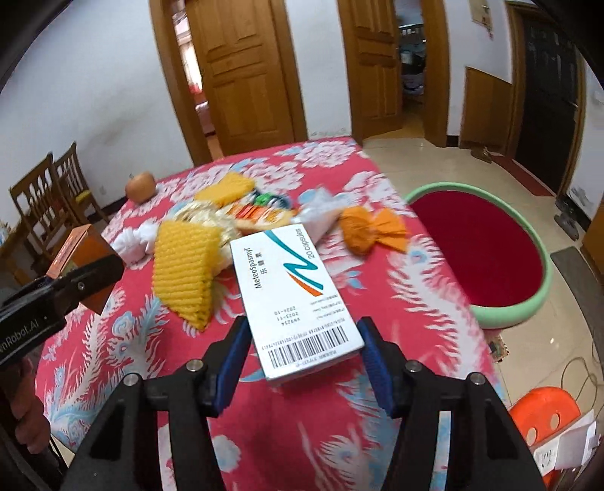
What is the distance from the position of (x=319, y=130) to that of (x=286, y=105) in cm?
36.9

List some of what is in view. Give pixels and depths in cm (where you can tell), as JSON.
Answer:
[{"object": "clear bag", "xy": [320, 210]}, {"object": "green-rimmed red basin", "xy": [543, 272]}, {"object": "orange wrapper", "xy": [371, 227], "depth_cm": 20.9}, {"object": "white MeteoSpasmyl medicine box", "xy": [295, 294], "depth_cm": 11.8}, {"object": "orange stool", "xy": [543, 412]}]

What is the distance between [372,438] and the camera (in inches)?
4.18

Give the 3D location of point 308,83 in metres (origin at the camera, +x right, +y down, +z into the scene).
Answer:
(0.045, -1.312, 1.328)

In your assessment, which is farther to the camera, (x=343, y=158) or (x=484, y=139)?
(x=484, y=139)

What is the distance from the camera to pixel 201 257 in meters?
0.167

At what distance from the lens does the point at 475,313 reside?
168 millimetres

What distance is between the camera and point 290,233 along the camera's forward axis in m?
0.143

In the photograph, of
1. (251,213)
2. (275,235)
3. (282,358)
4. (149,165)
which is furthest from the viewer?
(149,165)

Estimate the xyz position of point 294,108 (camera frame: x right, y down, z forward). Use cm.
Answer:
(-6.7, -119.2, 150.9)

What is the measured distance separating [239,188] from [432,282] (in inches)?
10.71

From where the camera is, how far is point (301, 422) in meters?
0.120

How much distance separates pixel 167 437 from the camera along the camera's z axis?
0.112 metres

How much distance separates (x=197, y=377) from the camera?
6.9 centimetres

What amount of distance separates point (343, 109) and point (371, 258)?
1781 mm

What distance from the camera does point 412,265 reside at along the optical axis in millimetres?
192

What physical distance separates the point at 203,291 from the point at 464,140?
2.572 m
